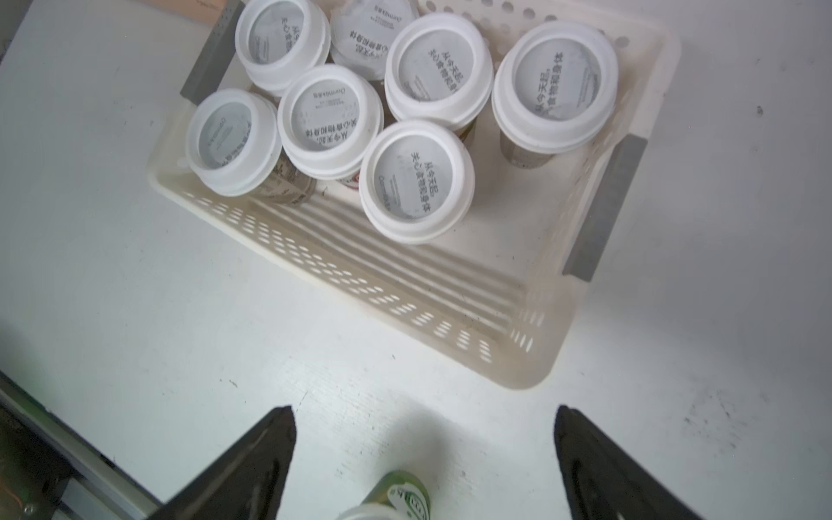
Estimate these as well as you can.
Could you tell me the side and height adjustment to line the gripper up with the yogurt cup near x=556, y=82? 3.2 inches to the right and 3.9 inches up
Up or down, in the image from the gripper's camera, to point the fingers at the grey strip near x=605, y=206? up
Is 12 inches more than the distance from the fingertips to the white perforated basket near x=483, y=293? yes
Need the left-right offset of the grey strip near x=605, y=206 wrt the fingertips. 3.8 inches to the right
Tool tip moves 6 inches along its heading. Still short of the grey strip near x=605, y=206 afterwards? no
